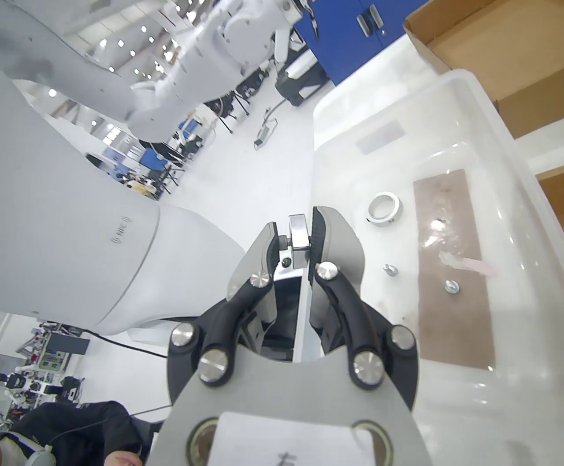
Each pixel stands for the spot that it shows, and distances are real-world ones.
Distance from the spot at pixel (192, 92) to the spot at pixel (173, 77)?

4.2 cm

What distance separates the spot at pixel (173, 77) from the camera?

It's 40.1 cm away.

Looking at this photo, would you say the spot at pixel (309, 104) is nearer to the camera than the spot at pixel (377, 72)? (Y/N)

N

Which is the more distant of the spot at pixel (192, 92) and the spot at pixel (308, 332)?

The spot at pixel (192, 92), it's more distant.

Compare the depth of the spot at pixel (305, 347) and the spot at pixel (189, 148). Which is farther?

The spot at pixel (189, 148).

